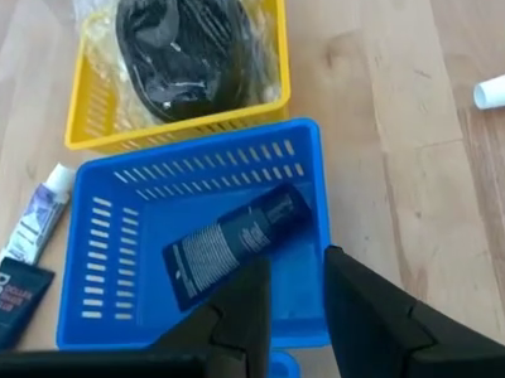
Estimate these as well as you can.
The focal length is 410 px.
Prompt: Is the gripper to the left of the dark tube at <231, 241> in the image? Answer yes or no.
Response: no

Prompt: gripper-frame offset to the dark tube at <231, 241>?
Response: left: 0.024 metres, down: 0.056 metres, forward: 0.122 metres

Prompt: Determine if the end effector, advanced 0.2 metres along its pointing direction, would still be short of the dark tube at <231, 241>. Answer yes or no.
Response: no

